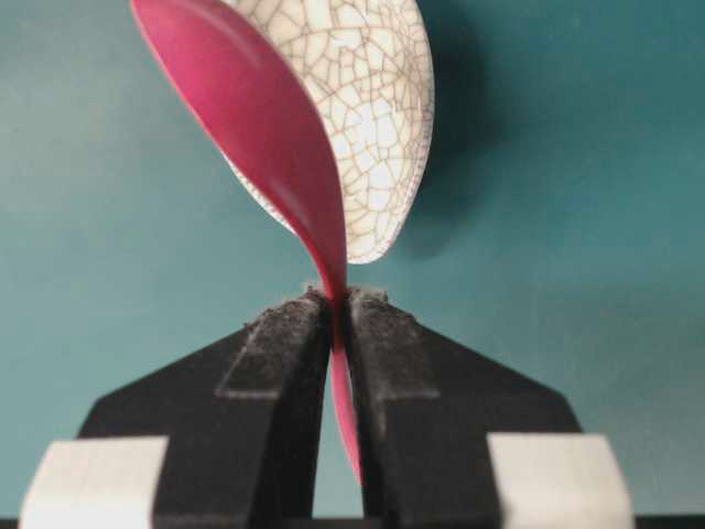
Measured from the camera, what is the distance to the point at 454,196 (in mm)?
223

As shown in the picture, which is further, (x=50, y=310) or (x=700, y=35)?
(x=50, y=310)

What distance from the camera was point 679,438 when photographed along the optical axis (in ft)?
0.743

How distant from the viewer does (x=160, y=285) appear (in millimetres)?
238

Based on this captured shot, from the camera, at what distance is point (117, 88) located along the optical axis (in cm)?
22.8

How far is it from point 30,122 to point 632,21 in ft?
0.622

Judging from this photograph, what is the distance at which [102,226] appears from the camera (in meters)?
0.236

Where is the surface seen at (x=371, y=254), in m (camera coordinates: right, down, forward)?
(0.007, -0.006, 0.205)

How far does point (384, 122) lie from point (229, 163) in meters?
0.053

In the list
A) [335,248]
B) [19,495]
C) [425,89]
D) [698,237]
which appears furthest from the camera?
[19,495]

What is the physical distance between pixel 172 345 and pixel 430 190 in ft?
0.327

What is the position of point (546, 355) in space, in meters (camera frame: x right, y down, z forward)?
(0.063, 0.025, 0.227)

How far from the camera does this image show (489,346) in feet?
0.751

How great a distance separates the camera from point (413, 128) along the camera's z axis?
0.652 ft

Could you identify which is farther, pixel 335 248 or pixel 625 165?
pixel 625 165

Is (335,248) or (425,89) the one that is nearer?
(335,248)

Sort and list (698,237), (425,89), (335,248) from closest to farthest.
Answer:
(335,248), (425,89), (698,237)

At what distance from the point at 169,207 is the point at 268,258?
0.119 feet

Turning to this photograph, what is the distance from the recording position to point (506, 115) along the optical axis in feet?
0.713

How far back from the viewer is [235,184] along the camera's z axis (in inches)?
9.05

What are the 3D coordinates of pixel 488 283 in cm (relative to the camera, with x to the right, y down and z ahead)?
(4.4, 0.3, 22.6)

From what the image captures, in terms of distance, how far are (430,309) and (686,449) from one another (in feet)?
0.303

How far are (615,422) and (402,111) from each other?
119mm
